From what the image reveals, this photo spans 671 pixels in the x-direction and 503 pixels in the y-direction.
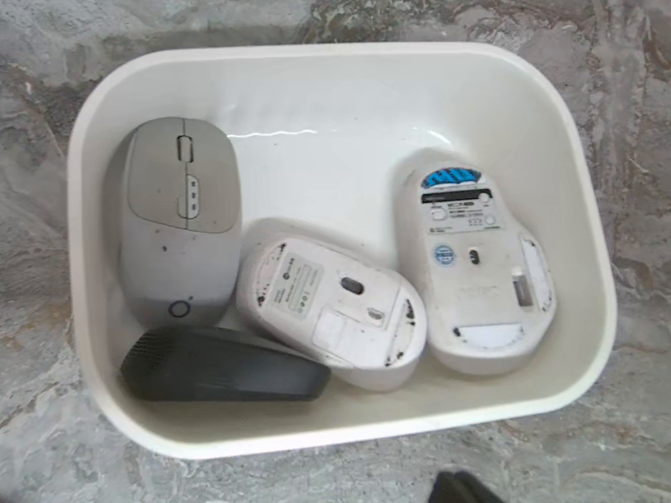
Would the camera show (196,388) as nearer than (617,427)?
Yes

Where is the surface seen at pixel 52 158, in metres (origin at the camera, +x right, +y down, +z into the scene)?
(-0.156, -0.048, 0.233)

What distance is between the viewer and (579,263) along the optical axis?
0.27 m

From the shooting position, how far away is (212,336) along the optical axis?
0.21 m

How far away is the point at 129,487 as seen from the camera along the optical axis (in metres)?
0.23

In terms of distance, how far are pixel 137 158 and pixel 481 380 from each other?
0.20 m

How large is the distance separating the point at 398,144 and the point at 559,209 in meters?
0.09

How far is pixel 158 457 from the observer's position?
23.7cm

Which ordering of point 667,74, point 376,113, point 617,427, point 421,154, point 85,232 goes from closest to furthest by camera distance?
point 85,232 → point 376,113 → point 421,154 → point 617,427 → point 667,74

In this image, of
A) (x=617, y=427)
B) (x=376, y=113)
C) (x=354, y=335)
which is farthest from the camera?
(x=617, y=427)

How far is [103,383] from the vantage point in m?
0.17

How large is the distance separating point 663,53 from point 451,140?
0.18m

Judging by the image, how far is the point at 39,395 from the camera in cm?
21.7

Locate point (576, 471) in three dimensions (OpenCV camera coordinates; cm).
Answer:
(12.8, 11.5, 32.6)

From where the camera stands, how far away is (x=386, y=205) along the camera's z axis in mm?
302

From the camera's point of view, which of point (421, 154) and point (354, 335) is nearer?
point (354, 335)

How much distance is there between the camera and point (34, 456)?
213 mm

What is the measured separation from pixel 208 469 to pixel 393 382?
103 mm

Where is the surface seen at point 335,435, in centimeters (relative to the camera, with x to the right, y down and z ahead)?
(-0.3, 7.0, 20.7)

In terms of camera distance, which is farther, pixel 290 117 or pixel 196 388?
pixel 290 117

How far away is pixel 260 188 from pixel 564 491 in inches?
9.20

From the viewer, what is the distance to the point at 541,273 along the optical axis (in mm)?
283

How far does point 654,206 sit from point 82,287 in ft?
1.18
